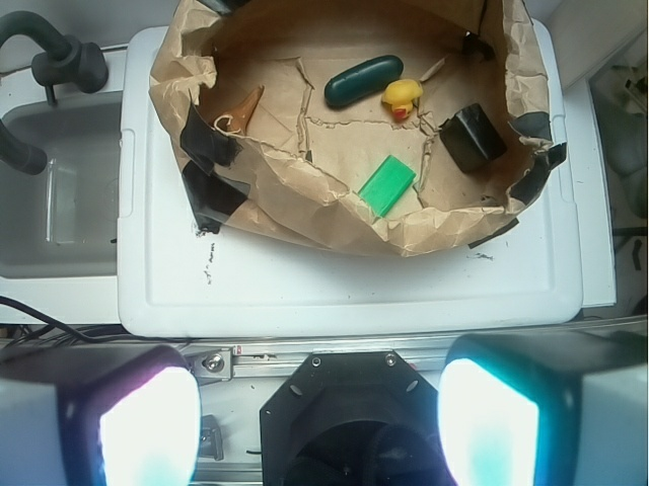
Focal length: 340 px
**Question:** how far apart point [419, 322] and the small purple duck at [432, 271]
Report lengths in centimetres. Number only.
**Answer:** not in this picture

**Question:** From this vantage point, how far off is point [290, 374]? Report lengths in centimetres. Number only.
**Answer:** 29.1

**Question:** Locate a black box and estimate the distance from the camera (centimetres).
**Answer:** [472, 137], 25.8 cm

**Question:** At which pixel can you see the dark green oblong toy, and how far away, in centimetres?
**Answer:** [362, 80], 28.8 cm

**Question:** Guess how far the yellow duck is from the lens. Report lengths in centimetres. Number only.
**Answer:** 28.0

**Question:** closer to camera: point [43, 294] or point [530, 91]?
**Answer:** point [530, 91]

